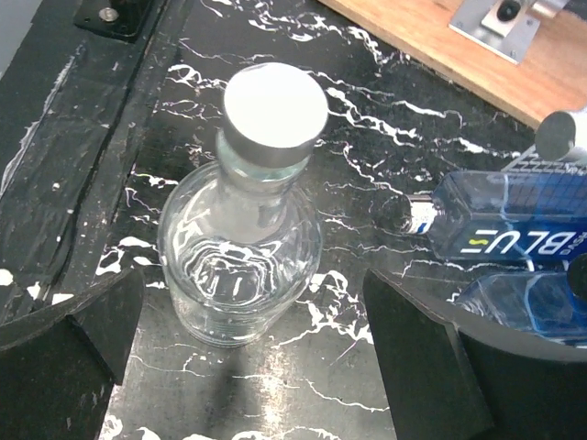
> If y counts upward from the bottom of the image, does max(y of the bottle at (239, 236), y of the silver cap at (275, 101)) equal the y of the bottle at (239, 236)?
no
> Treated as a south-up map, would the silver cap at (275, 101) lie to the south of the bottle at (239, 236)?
yes
